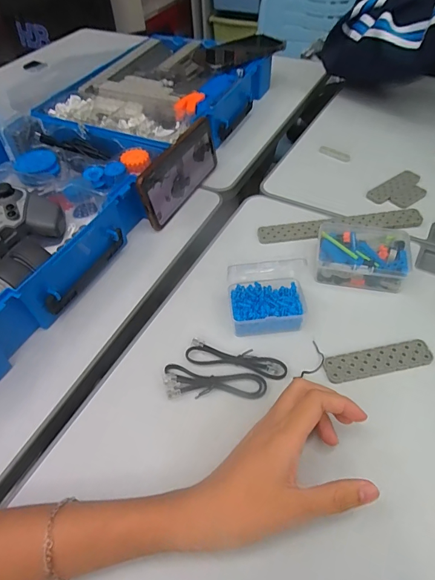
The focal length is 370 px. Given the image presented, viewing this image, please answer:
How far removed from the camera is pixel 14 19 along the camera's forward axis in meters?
1.617

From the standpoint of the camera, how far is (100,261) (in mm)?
427

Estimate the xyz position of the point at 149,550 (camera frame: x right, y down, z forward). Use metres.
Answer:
(-0.043, 0.163, 0.234)

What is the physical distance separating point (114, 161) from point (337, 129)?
371 mm

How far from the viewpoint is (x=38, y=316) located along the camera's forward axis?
379mm

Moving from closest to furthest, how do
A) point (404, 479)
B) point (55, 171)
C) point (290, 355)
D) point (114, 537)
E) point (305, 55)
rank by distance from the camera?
point (114, 537)
point (404, 479)
point (290, 355)
point (55, 171)
point (305, 55)

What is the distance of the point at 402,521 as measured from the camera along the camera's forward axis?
0.271m

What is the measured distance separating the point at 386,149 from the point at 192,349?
0.439 m

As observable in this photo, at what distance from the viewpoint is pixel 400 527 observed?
0.882 ft

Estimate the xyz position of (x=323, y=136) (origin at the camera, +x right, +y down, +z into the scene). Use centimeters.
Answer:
(17.1, -24.8, 60.8)

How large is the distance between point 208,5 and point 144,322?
7.098ft

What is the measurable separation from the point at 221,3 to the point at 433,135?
1.870m

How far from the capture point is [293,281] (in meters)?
0.388

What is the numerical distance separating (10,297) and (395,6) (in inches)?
26.86

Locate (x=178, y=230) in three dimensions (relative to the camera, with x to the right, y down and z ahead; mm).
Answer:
(-50, -76, 481)

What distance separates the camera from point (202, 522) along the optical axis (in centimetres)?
23.9

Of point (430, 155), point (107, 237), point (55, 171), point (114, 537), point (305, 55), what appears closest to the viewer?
point (114, 537)

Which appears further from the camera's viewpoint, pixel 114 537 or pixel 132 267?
pixel 132 267

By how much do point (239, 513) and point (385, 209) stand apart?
0.393m

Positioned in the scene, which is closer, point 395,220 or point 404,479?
point 404,479

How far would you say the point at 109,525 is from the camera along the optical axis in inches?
9.53

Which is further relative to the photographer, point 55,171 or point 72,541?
point 55,171

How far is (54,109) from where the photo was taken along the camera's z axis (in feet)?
1.913
